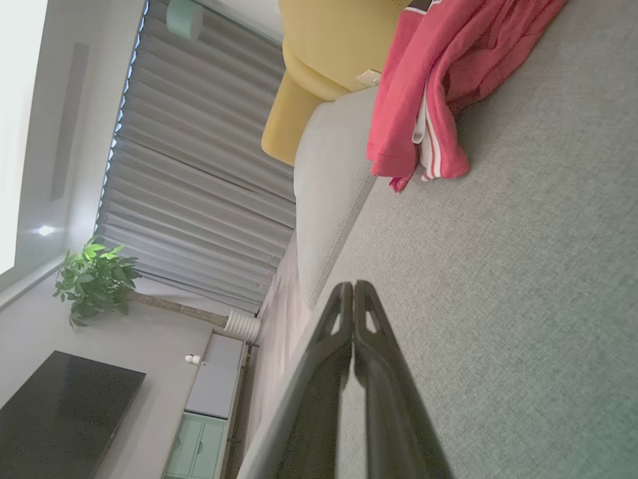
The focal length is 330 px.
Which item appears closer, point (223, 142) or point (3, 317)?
point (3, 317)

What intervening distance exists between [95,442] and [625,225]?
9.518 feet

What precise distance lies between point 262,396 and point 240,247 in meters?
2.15

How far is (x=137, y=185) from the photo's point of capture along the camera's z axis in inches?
150.42

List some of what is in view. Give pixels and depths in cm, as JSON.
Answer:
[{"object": "plant", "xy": [94, 279], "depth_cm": 324.8}, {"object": "dark screen", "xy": [50, 412], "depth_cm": 220.4}]

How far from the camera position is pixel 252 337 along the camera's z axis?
357.9 cm

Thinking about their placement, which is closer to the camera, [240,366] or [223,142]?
[240,366]

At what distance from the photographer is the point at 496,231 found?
181 mm

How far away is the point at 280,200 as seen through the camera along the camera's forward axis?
401.5cm

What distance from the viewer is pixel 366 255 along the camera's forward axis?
1.133 feet

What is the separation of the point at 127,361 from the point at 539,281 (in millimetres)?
3484

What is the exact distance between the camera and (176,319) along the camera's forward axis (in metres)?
3.69

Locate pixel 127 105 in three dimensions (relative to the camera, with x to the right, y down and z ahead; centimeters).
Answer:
(-192.1, -134.2, 354.3)

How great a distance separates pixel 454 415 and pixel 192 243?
4254mm

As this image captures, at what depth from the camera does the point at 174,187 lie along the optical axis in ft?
12.68

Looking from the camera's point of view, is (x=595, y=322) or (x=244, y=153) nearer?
(x=595, y=322)

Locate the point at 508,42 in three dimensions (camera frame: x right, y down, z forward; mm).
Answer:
(125, -131, 212)

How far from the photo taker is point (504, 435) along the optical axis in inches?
5.32
